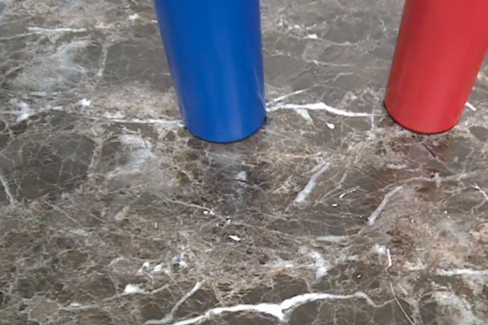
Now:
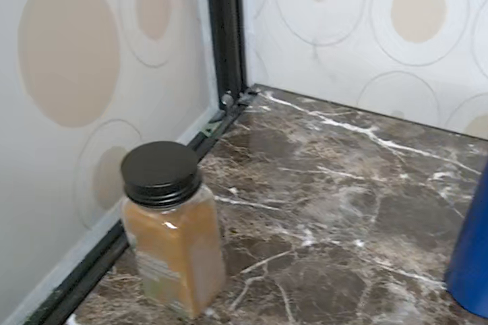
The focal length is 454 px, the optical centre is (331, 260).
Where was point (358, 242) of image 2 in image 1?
[84, 101]
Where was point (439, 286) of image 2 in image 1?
[177, 125]
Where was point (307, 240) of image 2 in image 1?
[23, 113]
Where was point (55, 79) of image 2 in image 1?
out of view
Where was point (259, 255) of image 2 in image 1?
out of view
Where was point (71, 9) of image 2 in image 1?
out of view
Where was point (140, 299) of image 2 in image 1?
out of view
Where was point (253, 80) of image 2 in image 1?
out of view
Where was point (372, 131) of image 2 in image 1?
out of view
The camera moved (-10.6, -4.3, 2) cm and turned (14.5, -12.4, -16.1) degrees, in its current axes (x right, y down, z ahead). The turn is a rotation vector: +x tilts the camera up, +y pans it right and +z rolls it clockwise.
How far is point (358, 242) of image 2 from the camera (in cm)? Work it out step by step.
Match in image 1: (84, 101)
Lens distortion: small, but non-square pixels can throw off triangulation
Estimated depth ≈ 38.1 cm
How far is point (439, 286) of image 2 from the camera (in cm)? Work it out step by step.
Match in image 1: (177, 125)
Lens distortion: small, but non-square pixels can throw off triangulation
Estimated depth ≈ 35.7 cm
